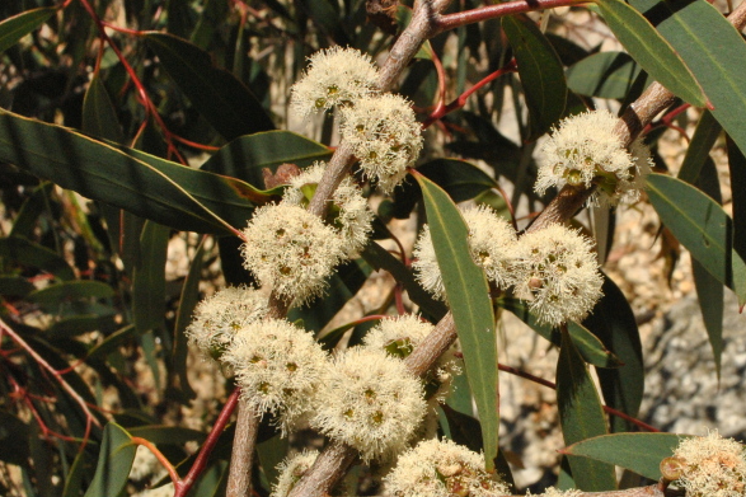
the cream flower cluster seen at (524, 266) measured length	4.4 cm
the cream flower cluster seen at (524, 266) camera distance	26.4 cm
